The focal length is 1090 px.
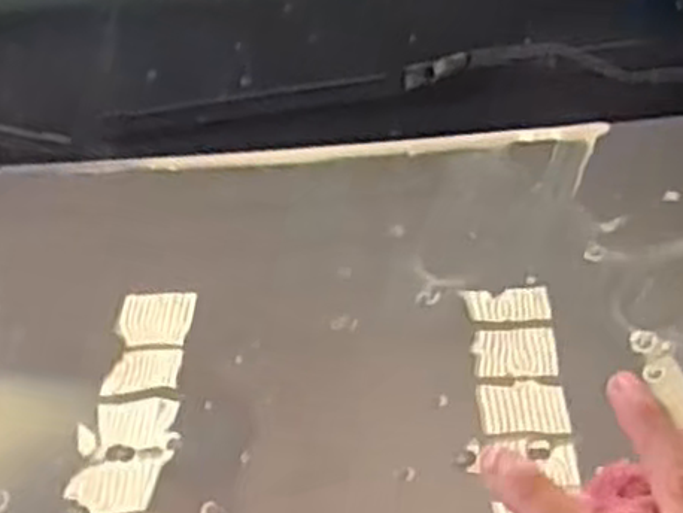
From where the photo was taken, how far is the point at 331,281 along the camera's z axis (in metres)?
0.592

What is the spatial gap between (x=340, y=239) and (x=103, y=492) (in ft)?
0.645

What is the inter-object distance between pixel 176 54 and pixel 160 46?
13mm

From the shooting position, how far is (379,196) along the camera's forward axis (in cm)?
64.0

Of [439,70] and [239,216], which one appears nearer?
[239,216]

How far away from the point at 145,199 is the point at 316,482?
8.91 inches

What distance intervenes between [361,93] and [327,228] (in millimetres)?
199

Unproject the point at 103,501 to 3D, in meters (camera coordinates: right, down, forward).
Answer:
(-0.109, 0.113, 0.501)

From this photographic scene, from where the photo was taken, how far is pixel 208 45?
0.831m

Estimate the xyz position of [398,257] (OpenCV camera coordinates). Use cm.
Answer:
(3.2, 0.1, 60.1)

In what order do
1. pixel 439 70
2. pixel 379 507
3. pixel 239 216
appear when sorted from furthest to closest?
pixel 439 70 > pixel 239 216 > pixel 379 507

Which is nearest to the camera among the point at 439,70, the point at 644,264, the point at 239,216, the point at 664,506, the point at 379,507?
the point at 664,506

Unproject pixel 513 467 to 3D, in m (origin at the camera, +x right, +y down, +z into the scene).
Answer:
(0.063, 0.077, 0.392)

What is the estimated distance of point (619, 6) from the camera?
31.20 inches

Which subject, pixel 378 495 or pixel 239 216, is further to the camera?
pixel 239 216

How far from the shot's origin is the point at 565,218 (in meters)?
0.611

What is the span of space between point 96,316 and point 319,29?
1.061ft

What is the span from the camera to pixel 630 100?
2.469ft

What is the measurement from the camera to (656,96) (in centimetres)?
74.7

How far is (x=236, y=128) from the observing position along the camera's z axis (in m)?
0.790

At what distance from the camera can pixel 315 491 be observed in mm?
488

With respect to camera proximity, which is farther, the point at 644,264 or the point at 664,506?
the point at 644,264

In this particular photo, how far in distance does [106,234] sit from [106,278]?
0.030 m
